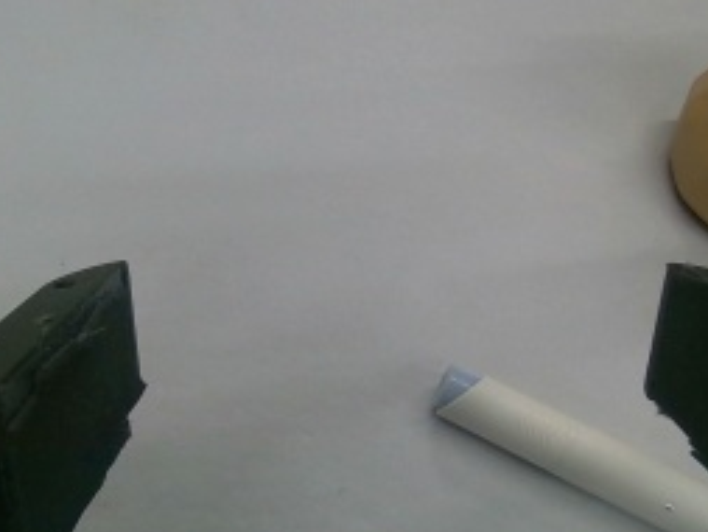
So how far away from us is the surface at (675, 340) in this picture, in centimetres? 9.7 cm
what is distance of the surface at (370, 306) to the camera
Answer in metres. 0.154 m
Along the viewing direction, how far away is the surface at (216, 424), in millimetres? 130 mm
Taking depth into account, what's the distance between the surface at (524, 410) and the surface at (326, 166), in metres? 0.088 m
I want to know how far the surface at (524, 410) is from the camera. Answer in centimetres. 13.4 cm
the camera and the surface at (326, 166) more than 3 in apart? Yes
